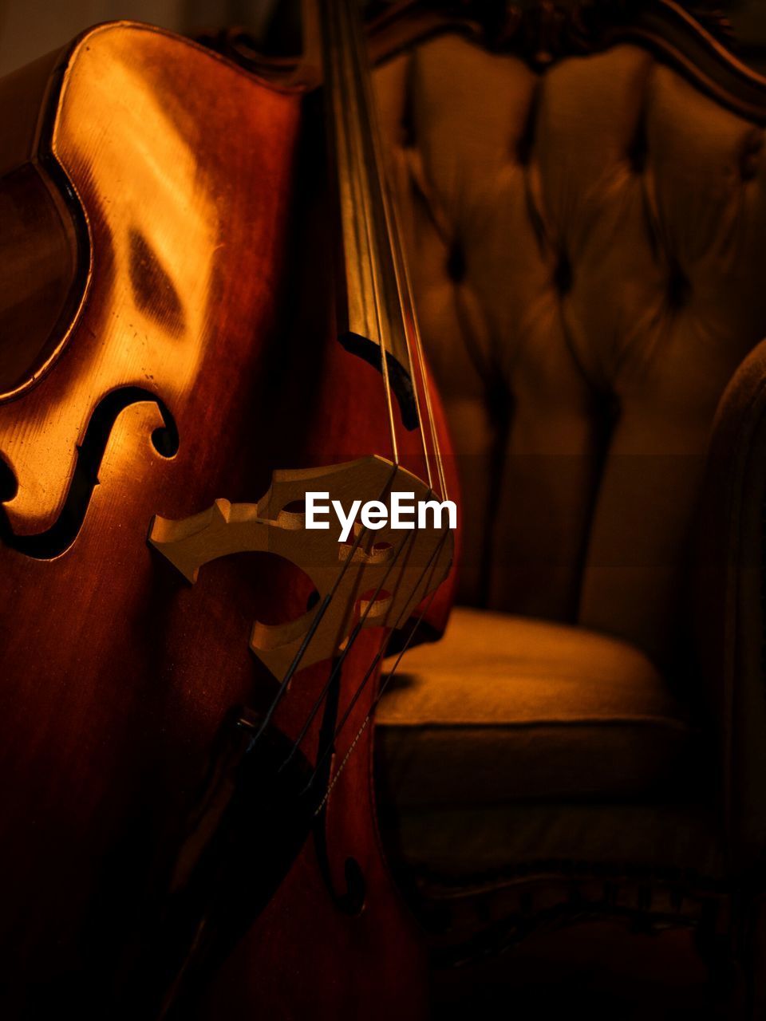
Measure the spot at (195, 733) to the chair seat cushion at (526, 718), straight line. Report lengths in mm. Reply in plain English.
Answer: About 480 mm.
What is the distance between the spot at (637, 823) and the spot at (58, 693), measured point to point (mm)? Reply in plain English.
Answer: The distance is about 664 mm.
What's the range from the camera to the spot at (195, 733) (mm)? Reply in plain English.
Answer: It's roughly 691 mm from the lens.
Could you estimate how far the chair seat cushion is from the camera (mm)? Reply in plain English.
Answer: Its depth is about 1081 mm.
Answer this for the image: the spot at (637, 823) closer to the camera than the spot at (58, 693)? Write 1 for yes and 0 for no.
Answer: 0
